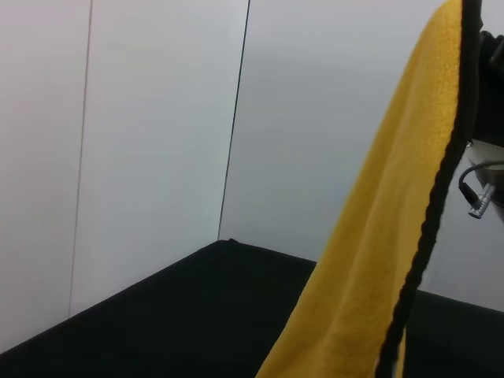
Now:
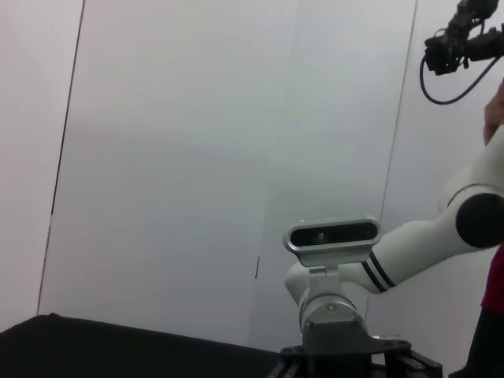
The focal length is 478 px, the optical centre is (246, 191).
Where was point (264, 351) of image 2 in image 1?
[447, 299]
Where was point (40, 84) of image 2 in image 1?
[222, 8]
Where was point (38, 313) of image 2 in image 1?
[218, 237]
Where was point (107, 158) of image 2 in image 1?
[284, 86]
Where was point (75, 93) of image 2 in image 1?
[254, 16]
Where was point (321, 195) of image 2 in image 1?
out of view
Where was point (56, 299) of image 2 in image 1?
[234, 225]
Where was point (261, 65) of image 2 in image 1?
out of view
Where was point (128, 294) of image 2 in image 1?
[302, 225]
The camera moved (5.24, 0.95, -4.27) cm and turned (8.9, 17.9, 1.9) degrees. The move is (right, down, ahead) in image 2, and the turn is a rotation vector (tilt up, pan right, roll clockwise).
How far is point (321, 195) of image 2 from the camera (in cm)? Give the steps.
Match in image 1: out of view, so can't triangulate
Depth by eye ≈ 92.1 cm
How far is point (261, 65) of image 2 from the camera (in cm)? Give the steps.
Match in image 1: out of view, so can't triangulate
Depth by eye ≈ 91.4 cm
